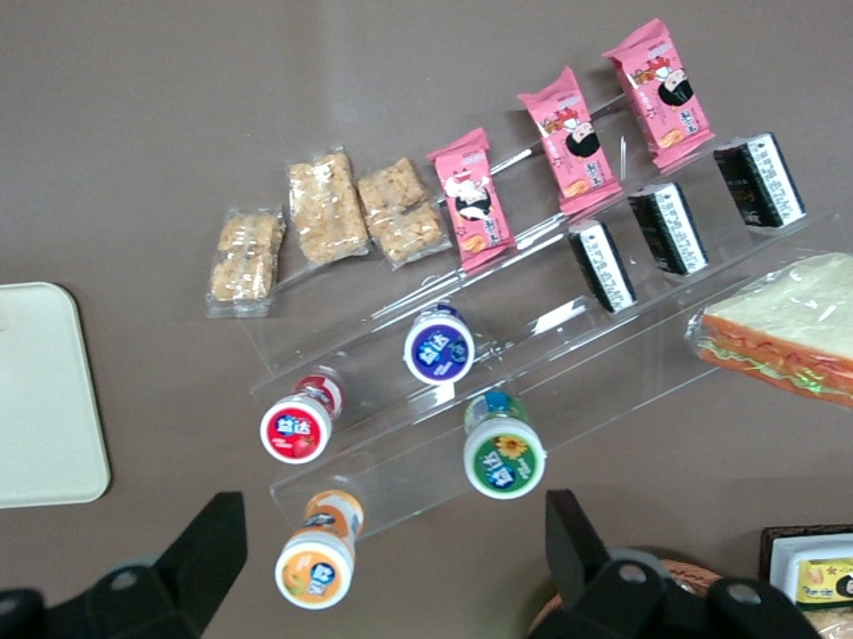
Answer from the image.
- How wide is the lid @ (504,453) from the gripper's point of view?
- around 5.4 cm
